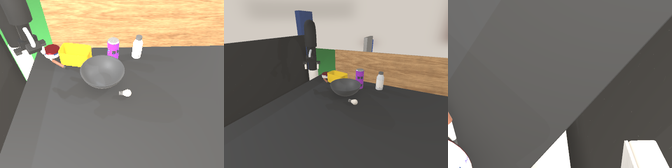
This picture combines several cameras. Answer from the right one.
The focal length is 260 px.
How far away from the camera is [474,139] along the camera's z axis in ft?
0.81

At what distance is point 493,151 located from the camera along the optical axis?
0.25 m

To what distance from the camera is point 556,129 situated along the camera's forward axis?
0.25 m

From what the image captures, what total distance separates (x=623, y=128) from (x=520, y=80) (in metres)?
0.28

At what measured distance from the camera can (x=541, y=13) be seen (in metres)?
0.20

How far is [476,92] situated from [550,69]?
2.67 inches

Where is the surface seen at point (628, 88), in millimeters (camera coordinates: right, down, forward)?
(135, 9, 507)

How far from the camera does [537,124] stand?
0.796 feet

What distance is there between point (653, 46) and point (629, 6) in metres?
0.34

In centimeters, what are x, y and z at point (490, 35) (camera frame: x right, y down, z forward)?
(-5.5, -3.8, 20.2)

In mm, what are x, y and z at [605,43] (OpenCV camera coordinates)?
(37, -33, 210)

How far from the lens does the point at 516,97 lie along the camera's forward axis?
0.23 meters

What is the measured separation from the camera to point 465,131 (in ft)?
0.79

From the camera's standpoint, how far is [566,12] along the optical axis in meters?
0.20

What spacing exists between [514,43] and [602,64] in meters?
0.07

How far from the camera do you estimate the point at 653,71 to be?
0.47 metres

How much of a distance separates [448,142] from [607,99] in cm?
37.2
